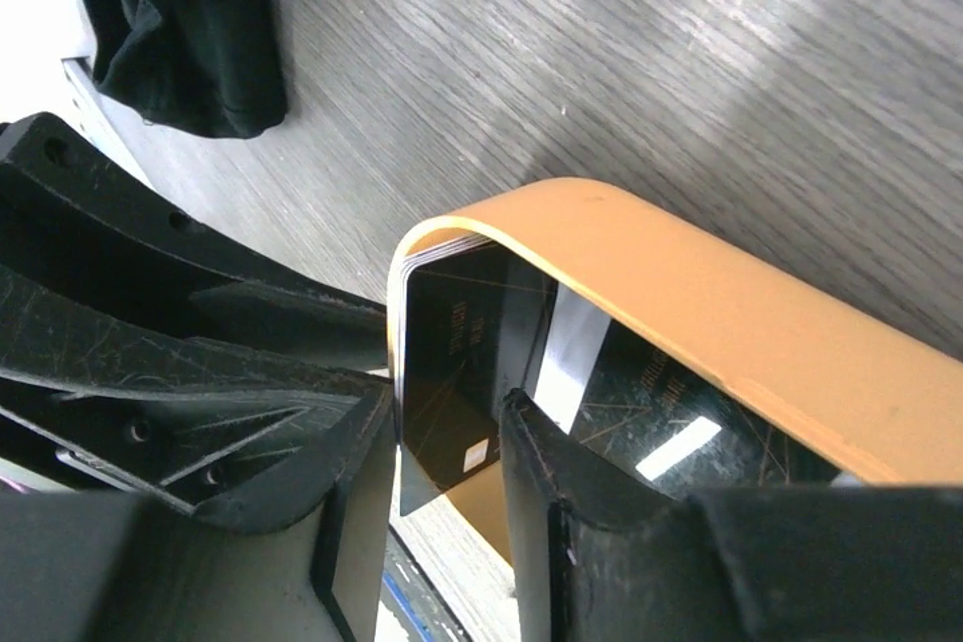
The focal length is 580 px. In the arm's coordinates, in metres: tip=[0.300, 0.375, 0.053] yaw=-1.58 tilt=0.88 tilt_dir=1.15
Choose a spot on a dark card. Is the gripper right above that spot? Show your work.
Dark card: pixel (454, 388)
Going straight down, the gripper lands at: (502, 366)
Offset right in the picture ≈ -0.005 m
Offset up in the picture ≈ -0.004 m
Picture right, in the arm's axes = (cos(yaw), sin(yaw)) = (cos(-1.58), sin(-1.58)) = (-0.009, -1.000)
Picture up, in the arm's axes = (-sin(yaw), cos(yaw)) = (1.000, -0.009)
Move = offset right × picture right + offset up × picture up = -0.005 × (-0.009, -1.000) + (-0.004) × (1.000, -0.009) = (-0.004, 0.005) m
Target = tip + move = (0.300, 0.375) + (-0.004, 0.005) = (0.296, 0.380) m
Distance to move = √((-0.004)² + 0.005²) = 0.006 m
Lined up (within 0.02 m)? 0.006 < 0.02, so yes
